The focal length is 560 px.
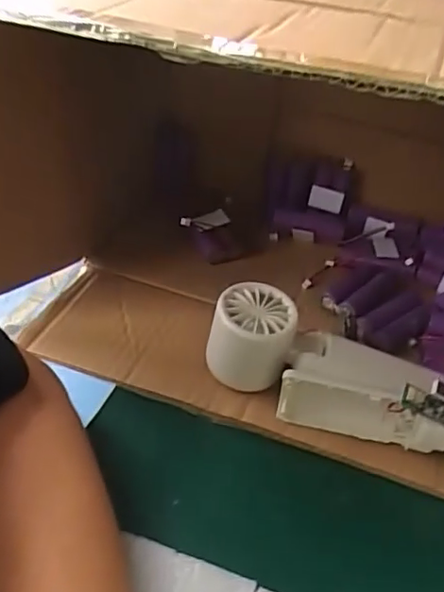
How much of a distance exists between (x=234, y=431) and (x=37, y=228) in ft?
0.711

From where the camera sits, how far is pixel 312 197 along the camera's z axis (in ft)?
1.719

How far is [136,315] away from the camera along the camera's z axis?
0.436 m

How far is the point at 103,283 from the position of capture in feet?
1.531

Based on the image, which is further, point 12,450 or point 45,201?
point 45,201

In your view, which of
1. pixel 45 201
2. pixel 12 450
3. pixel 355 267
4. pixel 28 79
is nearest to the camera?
pixel 12 450

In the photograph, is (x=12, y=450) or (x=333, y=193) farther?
(x=333, y=193)

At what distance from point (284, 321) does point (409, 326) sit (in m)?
0.132

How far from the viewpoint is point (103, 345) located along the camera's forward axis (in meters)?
0.412

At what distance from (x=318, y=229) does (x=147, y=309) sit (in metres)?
0.174

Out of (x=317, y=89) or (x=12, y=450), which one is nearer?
(x=12, y=450)

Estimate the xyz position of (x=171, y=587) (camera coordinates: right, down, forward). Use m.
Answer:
(-0.026, 0.149, 0.277)

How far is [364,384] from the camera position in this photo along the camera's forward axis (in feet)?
1.125

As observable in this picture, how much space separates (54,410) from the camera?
0.298 metres

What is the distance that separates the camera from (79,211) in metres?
0.430

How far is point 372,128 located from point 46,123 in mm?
274

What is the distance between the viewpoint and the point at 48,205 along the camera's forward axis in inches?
16.62

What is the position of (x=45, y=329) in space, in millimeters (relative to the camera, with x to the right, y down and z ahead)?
(-128, 25, 417)

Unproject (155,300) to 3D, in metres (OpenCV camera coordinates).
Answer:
(-0.053, 0.005, 0.455)

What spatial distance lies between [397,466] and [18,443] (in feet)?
0.742

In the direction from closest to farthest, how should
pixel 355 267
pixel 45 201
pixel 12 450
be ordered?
pixel 12 450
pixel 45 201
pixel 355 267

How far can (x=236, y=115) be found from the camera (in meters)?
0.521

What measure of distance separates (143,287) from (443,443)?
0.259m
